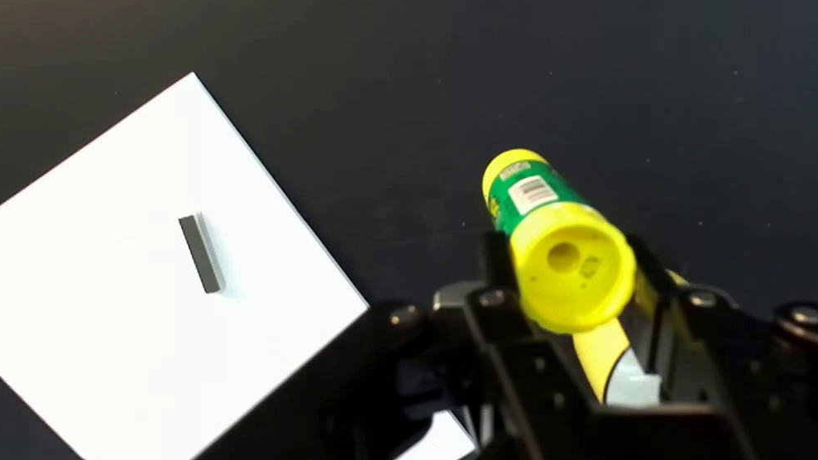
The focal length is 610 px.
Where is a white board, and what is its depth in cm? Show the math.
Position in the image: (131, 319)
Edge pixels: (19, 395), (284, 196)
Size in pixels = sqrt((284 - 19)^2 + (395 - 196)^2) = 331 px
True size ≈ 21.7 cm
Depth = focal length * true size / size in pixels = 610 * 21.7 / 331 = 40.0 cm
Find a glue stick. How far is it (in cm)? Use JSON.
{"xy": [536, 190], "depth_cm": 18.2}
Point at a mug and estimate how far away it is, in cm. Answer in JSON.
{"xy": [599, 346], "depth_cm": 34.1}
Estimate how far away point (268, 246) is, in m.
0.371
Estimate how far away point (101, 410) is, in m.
0.393
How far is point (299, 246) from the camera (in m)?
0.372
